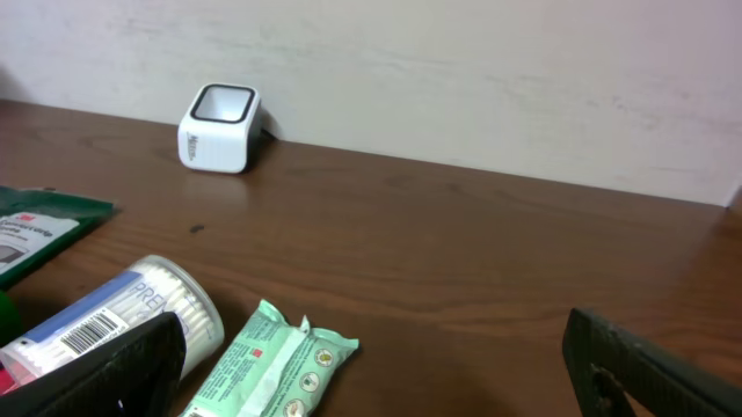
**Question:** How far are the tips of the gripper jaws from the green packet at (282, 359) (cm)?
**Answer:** The distance from the fingertips to the green packet at (282, 359) is 16.9 cm.

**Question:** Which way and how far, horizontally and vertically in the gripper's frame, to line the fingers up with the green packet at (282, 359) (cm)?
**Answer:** To line the gripper up with the green packet at (282, 359) in its own frame, it should move 5.6 cm left and 11.9 cm down.

